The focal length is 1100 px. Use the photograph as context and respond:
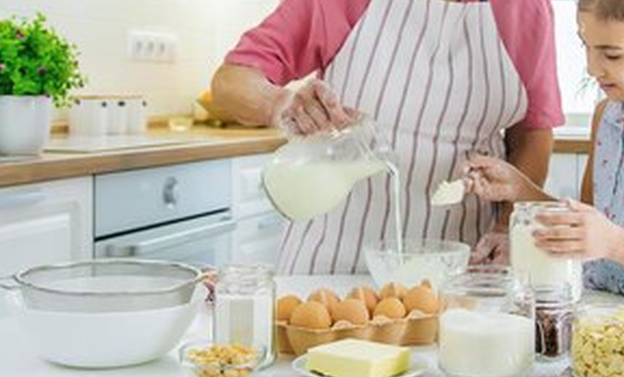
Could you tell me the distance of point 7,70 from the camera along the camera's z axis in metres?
2.31

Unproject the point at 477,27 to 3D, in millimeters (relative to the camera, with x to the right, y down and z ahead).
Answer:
(287, -279, 1876)

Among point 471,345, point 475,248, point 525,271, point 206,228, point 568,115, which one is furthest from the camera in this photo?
point 568,115

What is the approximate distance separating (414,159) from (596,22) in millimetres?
444

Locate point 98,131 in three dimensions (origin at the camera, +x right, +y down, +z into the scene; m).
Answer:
(-0.57, -0.16, 3.03)

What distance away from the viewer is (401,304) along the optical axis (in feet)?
4.08

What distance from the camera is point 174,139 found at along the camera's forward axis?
2.91 meters

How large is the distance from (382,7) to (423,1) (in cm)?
7

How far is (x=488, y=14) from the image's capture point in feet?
6.14

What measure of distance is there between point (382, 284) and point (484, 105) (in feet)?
1.82

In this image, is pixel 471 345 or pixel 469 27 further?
pixel 469 27

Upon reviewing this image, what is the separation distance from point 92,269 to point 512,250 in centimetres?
50

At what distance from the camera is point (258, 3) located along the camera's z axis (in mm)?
3931

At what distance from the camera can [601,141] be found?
1.72 m

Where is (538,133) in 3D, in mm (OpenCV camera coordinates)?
(401, -97, 1924)

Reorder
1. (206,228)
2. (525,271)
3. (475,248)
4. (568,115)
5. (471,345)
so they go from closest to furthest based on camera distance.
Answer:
(471,345) → (525,271) → (475,248) → (206,228) → (568,115)

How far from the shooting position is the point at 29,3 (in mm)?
3030

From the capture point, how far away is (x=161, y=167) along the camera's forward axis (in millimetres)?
2635

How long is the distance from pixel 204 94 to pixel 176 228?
111 centimetres

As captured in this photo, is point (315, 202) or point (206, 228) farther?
point (206, 228)

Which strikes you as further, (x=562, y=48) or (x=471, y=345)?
(x=562, y=48)

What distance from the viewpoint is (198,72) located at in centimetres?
388

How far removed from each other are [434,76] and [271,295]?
0.81m
